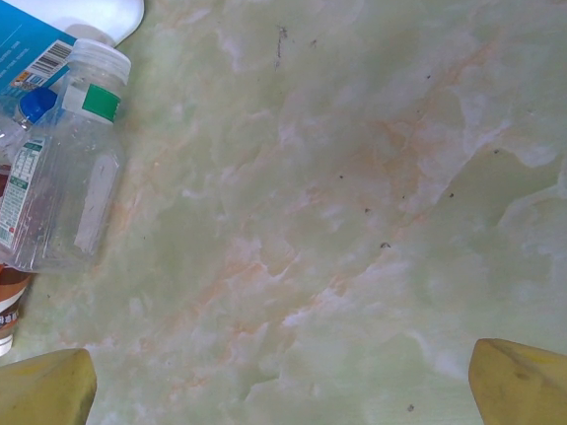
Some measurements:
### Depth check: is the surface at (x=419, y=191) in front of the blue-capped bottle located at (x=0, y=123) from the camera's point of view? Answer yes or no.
yes

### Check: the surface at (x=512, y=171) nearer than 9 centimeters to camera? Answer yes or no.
no

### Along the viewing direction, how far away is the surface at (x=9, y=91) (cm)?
32.2 centimeters

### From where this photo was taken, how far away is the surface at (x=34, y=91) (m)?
0.310 meters

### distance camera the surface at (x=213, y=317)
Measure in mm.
229 millimeters

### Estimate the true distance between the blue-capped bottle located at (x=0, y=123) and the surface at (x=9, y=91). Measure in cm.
3.1 centimeters

